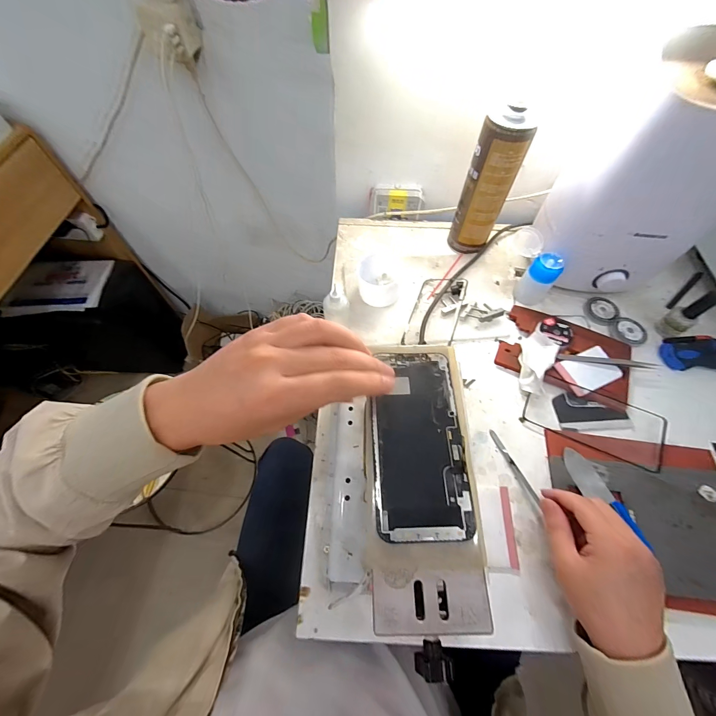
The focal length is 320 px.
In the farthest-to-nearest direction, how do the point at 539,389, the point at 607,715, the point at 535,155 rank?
1. the point at 535,155
2. the point at 539,389
3. the point at 607,715

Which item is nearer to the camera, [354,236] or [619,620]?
[619,620]

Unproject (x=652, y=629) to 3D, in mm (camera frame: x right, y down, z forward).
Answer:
(235, 217, 258)

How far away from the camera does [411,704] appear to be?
295mm

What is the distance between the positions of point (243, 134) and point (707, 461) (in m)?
0.92

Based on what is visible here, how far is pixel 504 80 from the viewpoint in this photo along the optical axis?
0.43 meters

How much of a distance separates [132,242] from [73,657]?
3.558 ft

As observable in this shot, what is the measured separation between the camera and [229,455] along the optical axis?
1.10m

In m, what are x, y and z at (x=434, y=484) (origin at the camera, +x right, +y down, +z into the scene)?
(0.056, 0.093, 0.237)

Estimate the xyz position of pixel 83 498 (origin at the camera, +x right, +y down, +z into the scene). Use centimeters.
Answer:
(-18.6, 9.5, 22.0)

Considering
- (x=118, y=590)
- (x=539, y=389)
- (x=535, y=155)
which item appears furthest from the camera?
(x=118, y=590)

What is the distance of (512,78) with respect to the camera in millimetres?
422

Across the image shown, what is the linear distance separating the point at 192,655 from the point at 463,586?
231 millimetres

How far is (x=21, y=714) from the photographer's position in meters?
0.22

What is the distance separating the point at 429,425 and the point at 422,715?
0.885ft

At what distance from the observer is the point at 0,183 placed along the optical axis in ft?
2.03

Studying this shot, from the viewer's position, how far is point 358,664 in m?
0.32

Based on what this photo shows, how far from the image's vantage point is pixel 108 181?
0.78 meters

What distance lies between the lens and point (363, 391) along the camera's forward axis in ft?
0.71

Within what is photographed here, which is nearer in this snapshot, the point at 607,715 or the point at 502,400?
the point at 607,715

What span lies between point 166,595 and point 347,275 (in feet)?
3.45

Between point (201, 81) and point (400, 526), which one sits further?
point (201, 81)

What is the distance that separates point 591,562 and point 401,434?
0.20m
